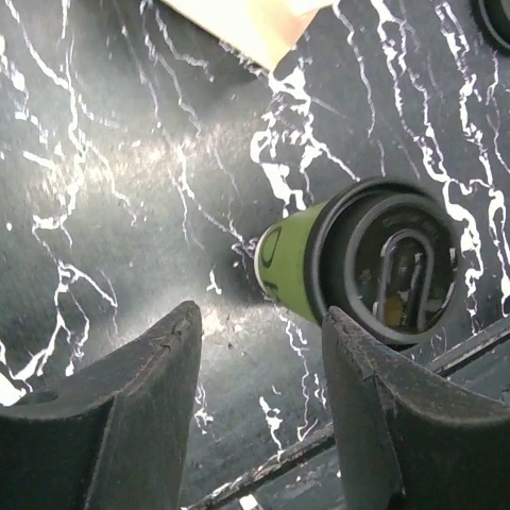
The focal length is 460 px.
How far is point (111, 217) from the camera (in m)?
0.278
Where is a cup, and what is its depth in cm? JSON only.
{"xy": [358, 255], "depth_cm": 20.5}
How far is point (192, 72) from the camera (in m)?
0.295
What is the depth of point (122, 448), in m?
0.068
